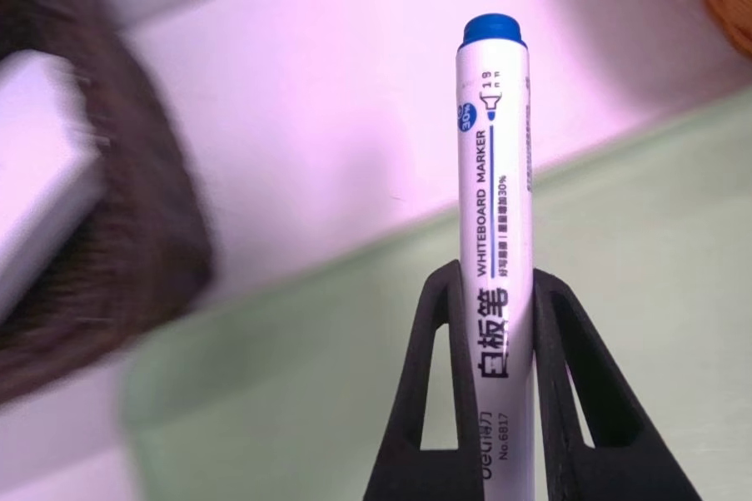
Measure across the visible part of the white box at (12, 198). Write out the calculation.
Physical span ≈ 10.7 cm
Opposite edges: (12, 58), (12, 305)
Span in the image = 305 - 58 = 247 px
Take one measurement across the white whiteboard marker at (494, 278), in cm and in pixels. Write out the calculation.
Physical span ≈ 1.5 cm
Opposite edges: (462, 279), (532, 277)
Span in the image = √((532 - 462)² + (279 - 277)²) = 70 px
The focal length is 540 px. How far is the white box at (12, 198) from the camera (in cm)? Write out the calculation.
Depth = focal length × physical span / span in the image = 540 × 10.7 / 247 = 23.4 cm
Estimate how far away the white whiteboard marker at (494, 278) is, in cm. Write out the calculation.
Depth = focal length × physical span / span in the image = 540 × 1.5 / 70 = 11.6 cm
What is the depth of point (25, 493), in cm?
26.5
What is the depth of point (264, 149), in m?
0.279
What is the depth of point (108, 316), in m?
0.159
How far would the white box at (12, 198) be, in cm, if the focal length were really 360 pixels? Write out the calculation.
Depth = focal length × physical span / span in the image = 360 × 10.7 / 247 = 15.6 cm
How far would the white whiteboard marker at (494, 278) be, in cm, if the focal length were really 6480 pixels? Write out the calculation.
Depth = focal length × physical span / span in the image = 6480 × 1.5 / 70 = 138.9 cm
